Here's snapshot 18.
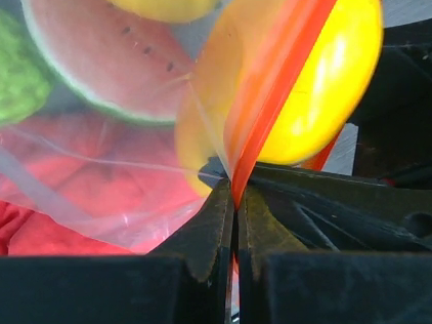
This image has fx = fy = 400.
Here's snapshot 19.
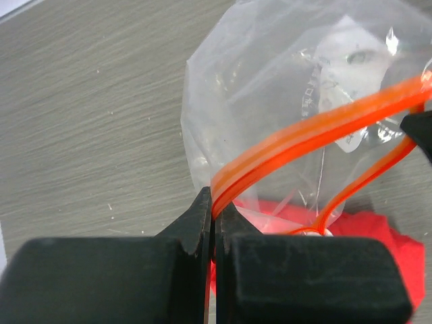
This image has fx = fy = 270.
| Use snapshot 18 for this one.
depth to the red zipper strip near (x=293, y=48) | 11.8 cm |
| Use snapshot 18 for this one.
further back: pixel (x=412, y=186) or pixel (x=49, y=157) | Pixel (x=49, y=157) |
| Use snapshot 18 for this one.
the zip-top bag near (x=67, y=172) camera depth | 29.8 cm |
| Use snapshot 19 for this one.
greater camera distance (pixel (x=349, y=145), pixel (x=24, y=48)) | Pixel (x=24, y=48) |
